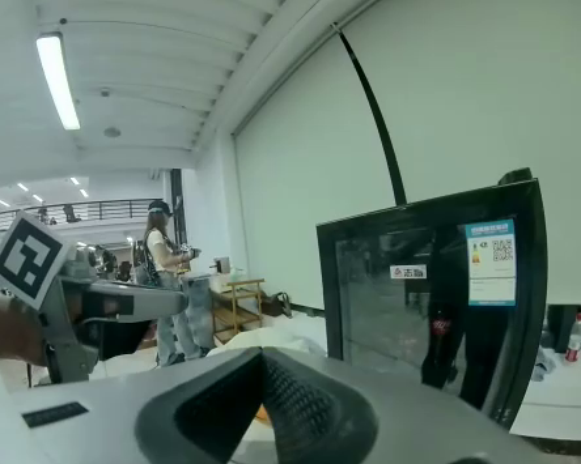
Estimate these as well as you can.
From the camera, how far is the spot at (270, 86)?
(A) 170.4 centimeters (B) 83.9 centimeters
A
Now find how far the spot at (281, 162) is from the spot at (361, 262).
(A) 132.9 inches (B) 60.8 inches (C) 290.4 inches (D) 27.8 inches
B
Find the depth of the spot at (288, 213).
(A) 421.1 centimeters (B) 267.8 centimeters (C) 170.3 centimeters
C
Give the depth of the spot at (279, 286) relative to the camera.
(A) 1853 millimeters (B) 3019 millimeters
A
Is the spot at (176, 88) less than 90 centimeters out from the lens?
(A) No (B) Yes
A
